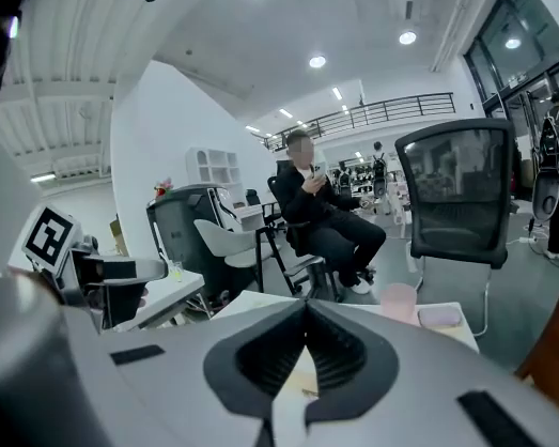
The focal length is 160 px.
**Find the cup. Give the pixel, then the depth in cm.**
(x=398, y=301), 25.5 cm

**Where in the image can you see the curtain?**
curtain not visible

